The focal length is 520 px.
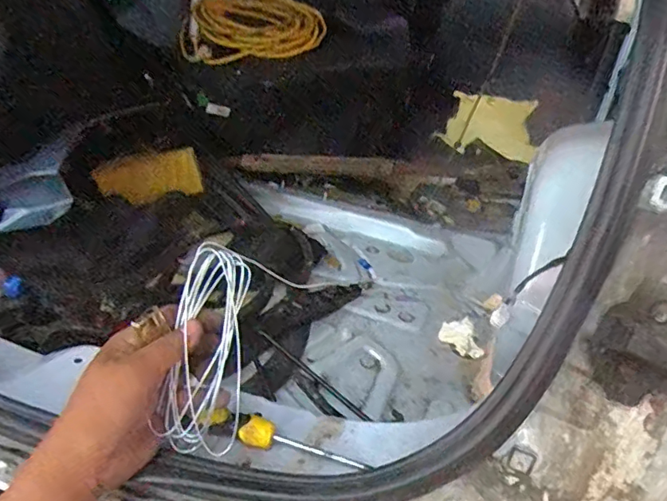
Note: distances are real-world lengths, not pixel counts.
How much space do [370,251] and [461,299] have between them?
268 millimetres

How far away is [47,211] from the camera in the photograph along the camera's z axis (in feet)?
2.91

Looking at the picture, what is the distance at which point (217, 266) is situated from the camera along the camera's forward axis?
43.6cm

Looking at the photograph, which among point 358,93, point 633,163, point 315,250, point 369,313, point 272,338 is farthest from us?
point 358,93

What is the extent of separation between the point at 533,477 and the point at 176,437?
293 millimetres

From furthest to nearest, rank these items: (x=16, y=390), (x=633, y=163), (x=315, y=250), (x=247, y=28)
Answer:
1. (x=247, y=28)
2. (x=315, y=250)
3. (x=16, y=390)
4. (x=633, y=163)

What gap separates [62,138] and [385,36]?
102.5 cm

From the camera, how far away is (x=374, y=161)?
1450 millimetres

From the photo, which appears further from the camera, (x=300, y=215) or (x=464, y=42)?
(x=464, y=42)

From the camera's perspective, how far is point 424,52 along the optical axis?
5.156 ft

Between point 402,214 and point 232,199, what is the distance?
0.47 m

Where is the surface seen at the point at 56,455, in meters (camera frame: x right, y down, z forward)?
(-0.187, 0.139, 0.350)

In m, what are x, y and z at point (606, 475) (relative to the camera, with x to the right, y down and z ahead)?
(0.219, 0.180, 0.415)

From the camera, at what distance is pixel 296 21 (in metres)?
1.35

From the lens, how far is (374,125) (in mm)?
1604

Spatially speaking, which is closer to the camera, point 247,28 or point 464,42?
point 247,28

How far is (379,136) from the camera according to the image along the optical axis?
1635mm

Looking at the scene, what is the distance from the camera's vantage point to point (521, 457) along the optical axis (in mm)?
424

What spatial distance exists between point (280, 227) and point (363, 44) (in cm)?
68.6

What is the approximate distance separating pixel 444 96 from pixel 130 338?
1461mm

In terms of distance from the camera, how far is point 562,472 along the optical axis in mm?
422

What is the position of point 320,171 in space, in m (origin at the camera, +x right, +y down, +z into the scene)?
(-0.034, -0.213, 1.404)

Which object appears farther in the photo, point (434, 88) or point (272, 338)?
point (434, 88)
